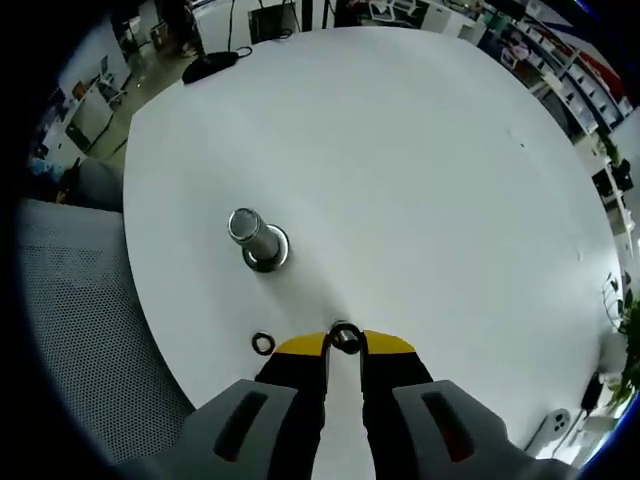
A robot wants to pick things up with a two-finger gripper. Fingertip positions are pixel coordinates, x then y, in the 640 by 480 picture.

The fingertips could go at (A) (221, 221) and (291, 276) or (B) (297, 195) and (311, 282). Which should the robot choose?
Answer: A

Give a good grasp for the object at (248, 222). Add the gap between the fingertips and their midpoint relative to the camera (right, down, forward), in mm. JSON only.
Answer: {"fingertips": [[230, 209], [292, 275]], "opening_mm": 65, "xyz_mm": [-49, 0, 130]}

